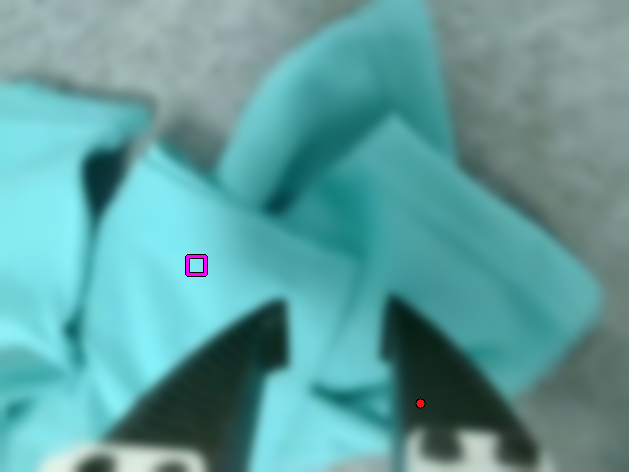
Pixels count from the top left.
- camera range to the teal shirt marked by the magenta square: 5.7 in.
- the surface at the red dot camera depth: 3.5 in.
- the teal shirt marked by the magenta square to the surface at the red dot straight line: 3.4 in.
